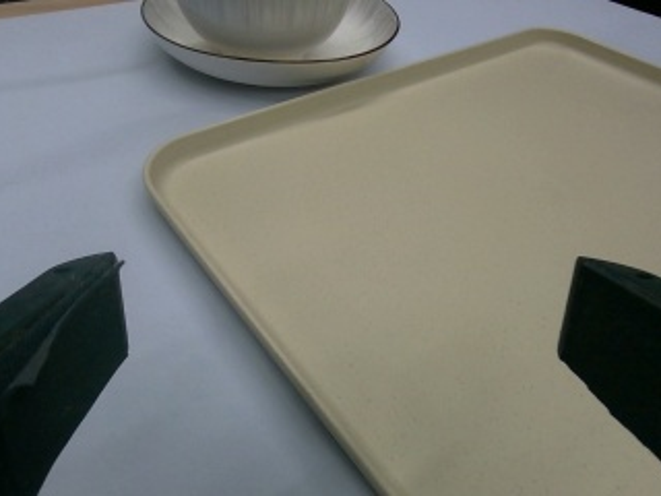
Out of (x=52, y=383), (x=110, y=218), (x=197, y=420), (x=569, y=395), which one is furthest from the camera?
(x=110, y=218)

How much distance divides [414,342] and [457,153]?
5.39 inches

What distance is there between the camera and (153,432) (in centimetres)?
13.8

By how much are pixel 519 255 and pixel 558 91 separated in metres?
0.190

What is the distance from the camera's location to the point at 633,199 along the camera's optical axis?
26.1cm

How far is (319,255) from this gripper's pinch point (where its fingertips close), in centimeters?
8.5

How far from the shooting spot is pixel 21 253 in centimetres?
18.0

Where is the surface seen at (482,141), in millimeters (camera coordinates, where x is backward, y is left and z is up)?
(-280, -92, 65)

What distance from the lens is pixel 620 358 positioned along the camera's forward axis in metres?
0.081

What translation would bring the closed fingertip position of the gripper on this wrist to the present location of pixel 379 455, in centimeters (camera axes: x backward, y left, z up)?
(-3.0, -1.3, -6.0)

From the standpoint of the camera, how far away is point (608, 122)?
0.319m

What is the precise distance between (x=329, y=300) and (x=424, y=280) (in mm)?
44

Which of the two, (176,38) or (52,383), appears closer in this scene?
(52,383)

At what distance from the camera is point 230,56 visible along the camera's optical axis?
0.832 ft

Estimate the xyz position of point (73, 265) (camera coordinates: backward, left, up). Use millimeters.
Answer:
(-79, 47, -3)

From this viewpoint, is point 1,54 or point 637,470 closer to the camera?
point 637,470

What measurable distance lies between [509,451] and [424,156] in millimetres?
162

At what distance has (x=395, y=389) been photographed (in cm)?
16.0

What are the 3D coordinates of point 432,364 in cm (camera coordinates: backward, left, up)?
(-16.9, -3.8, -4.3)

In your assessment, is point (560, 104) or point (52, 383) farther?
point (560, 104)

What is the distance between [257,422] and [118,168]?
152 millimetres

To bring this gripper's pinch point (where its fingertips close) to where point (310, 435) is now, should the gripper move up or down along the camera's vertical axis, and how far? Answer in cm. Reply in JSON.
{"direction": "down", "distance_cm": 5.4}

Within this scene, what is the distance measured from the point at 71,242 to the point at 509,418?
187mm

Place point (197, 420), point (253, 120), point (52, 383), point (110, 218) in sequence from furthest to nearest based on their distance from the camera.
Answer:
point (253, 120) > point (110, 218) > point (197, 420) > point (52, 383)

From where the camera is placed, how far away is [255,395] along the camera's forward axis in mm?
151

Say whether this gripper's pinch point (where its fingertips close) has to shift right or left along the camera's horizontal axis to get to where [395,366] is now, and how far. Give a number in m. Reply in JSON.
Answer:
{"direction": "right", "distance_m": 0.022}

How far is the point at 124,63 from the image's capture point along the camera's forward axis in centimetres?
30.1
